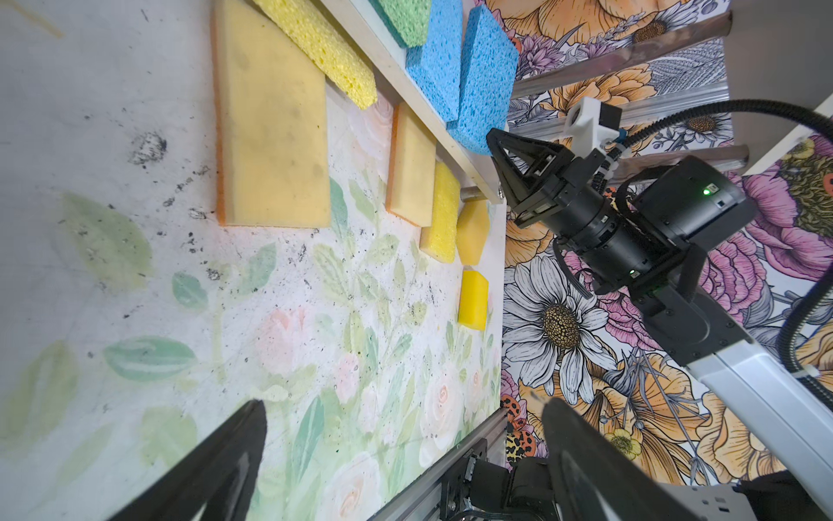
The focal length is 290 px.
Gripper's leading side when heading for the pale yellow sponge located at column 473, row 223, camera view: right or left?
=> right
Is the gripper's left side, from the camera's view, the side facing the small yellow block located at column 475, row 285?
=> no
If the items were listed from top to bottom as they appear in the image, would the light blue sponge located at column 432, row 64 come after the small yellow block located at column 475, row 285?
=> no
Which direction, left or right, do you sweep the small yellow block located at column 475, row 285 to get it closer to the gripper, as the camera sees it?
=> left
